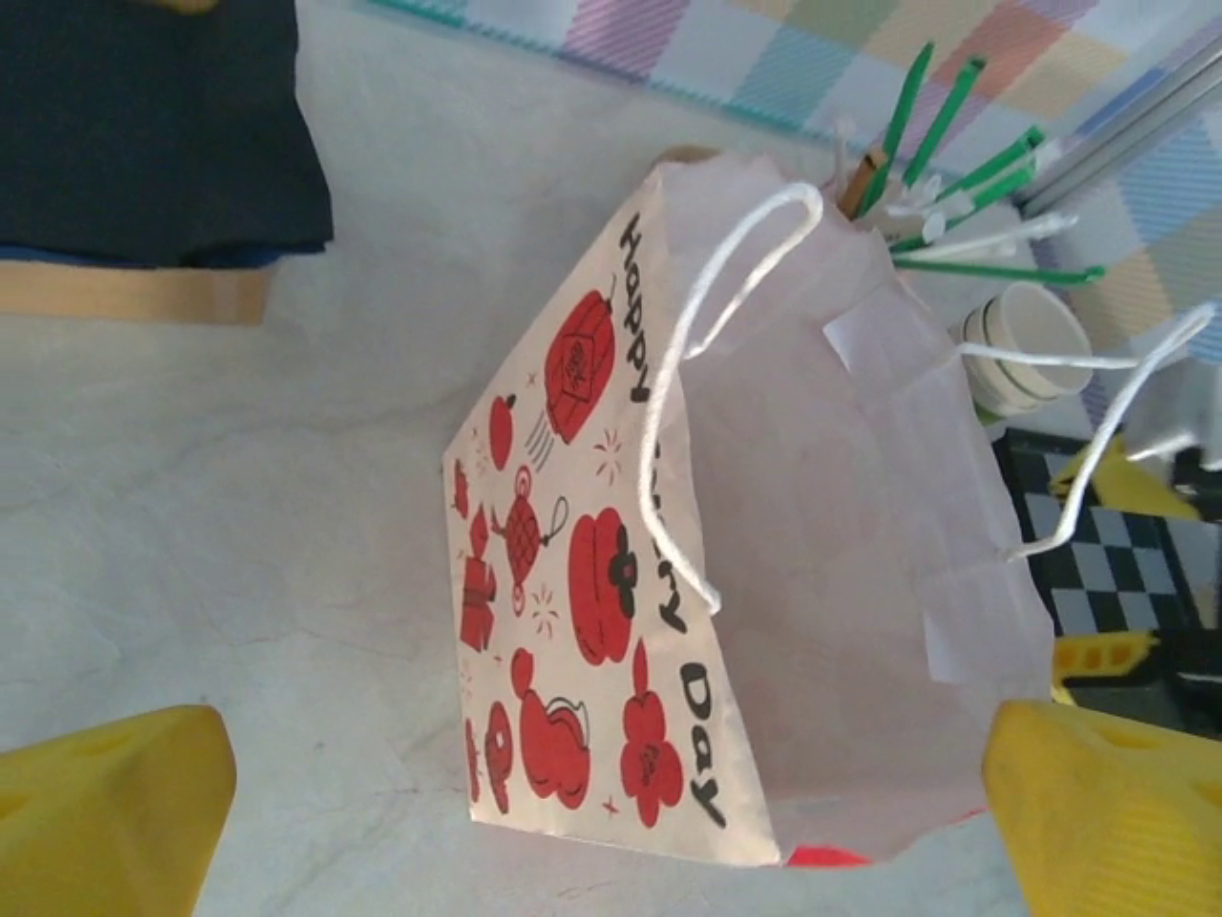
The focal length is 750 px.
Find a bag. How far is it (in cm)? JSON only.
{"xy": [816, 715], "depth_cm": 32.6}
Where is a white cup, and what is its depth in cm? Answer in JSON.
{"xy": [1024, 319], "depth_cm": 52.1}
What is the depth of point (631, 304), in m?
0.248
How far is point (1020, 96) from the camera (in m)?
0.759
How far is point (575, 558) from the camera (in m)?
0.278
